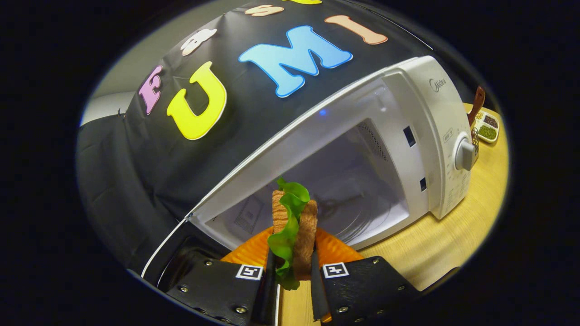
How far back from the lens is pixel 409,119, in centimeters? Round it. 9 cm
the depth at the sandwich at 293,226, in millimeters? 105 mm
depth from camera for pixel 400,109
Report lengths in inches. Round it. 3 in
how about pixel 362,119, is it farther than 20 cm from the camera no
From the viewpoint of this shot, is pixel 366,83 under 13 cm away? yes
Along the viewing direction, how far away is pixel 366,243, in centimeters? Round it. 17 cm
